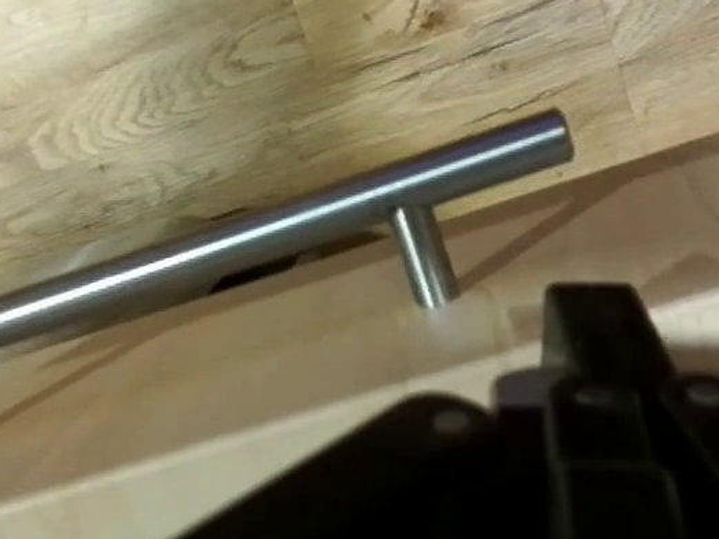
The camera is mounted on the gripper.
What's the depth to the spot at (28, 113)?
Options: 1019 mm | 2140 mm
1019 mm
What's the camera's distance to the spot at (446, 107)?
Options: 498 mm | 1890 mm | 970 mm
970 mm
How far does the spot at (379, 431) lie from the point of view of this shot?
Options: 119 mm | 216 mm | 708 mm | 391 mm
119 mm
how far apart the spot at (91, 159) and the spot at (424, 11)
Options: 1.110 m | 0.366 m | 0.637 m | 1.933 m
0.366 m
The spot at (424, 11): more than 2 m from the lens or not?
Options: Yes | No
No
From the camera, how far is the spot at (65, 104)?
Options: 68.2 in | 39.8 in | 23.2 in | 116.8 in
39.8 in
